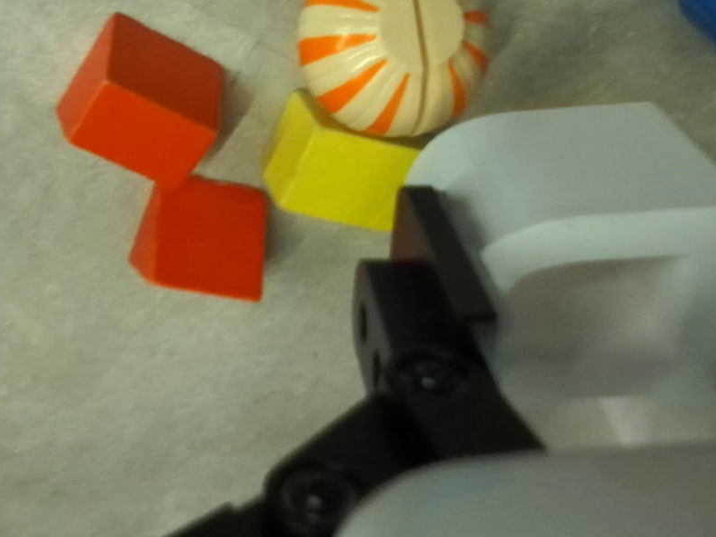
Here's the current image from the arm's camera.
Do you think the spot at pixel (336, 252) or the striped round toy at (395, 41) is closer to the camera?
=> It's the striped round toy at (395, 41).
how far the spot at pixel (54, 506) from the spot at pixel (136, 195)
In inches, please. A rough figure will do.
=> Close to 7 in.
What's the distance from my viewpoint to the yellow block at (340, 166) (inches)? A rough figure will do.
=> Looks like 12 in.
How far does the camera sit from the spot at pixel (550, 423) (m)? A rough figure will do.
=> Its depth is about 0.18 m.
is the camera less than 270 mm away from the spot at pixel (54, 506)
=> No
